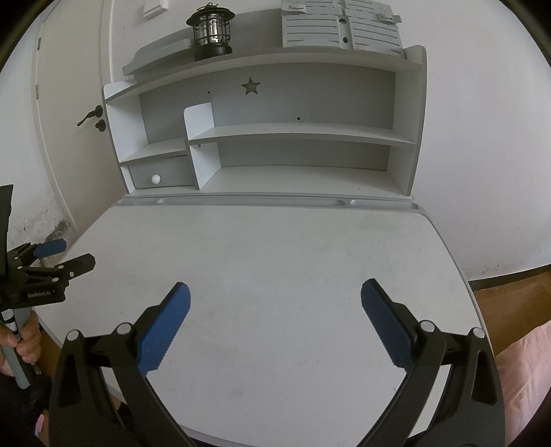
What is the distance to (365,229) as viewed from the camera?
33.1 centimetres

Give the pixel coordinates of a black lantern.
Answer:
(211, 31)

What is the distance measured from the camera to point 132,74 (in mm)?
399

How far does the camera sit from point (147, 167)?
0.47 meters

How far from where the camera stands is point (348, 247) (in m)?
0.30

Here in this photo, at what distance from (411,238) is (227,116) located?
515 mm

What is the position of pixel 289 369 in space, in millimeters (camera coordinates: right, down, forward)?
(12, 138, 168)

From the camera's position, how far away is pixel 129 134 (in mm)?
470

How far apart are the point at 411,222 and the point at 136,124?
0.76m

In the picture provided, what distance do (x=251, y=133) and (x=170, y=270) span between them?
11.52 inches

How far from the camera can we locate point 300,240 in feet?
1.05

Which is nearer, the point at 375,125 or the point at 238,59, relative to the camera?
the point at 238,59

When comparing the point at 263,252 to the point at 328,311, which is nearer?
the point at 328,311

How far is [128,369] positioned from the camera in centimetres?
4.1

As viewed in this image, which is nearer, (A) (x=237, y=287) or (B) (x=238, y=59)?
(A) (x=237, y=287)

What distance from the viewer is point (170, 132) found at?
538mm

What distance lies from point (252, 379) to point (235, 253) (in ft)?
0.60

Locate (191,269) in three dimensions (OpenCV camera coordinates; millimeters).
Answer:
(-122, 63, 281)
